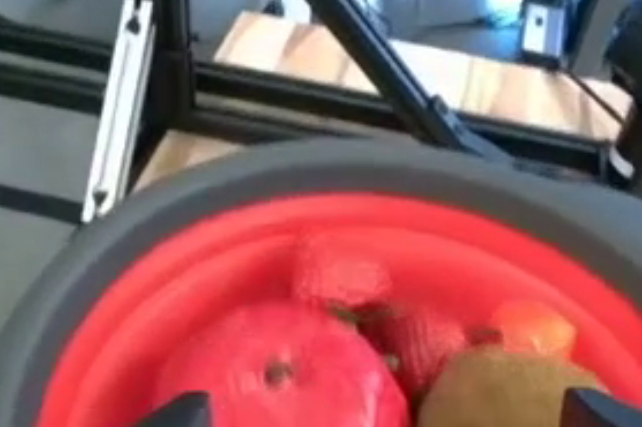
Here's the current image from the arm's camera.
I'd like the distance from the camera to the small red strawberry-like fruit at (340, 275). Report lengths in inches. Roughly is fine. 9
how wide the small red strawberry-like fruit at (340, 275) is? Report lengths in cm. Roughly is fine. 3
